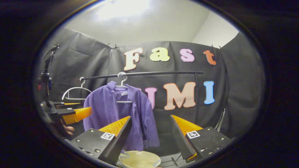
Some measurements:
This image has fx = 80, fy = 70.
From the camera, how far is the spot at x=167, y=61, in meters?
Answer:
Approx. 0.81 m.
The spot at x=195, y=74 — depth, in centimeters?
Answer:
Approx. 42 cm.
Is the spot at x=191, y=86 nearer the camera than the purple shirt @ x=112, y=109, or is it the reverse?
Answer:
The purple shirt @ x=112, y=109.
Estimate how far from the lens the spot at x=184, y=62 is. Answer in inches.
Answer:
Approx. 31 in.
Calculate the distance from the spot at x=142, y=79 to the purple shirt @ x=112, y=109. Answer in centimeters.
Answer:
Approx. 54 cm.
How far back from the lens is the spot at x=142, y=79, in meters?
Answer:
Approx. 0.80 m.
